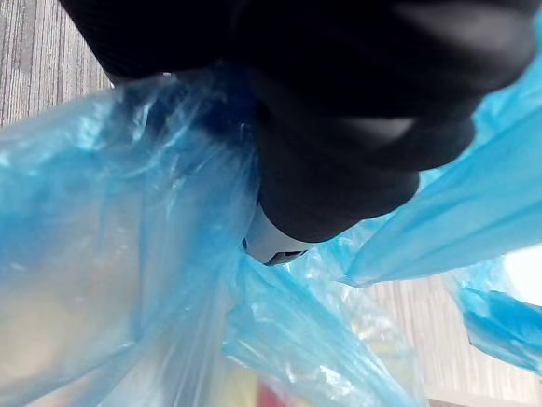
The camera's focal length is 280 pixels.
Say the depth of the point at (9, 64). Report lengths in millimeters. About 564 millimeters
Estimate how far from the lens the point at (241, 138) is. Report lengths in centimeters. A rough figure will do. About 11 centimeters
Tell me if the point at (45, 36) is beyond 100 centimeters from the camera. No
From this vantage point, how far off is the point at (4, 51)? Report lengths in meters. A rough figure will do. About 0.56 meters
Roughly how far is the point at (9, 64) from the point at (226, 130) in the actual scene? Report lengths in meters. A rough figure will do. About 0.72 meters
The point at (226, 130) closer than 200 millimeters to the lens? Yes
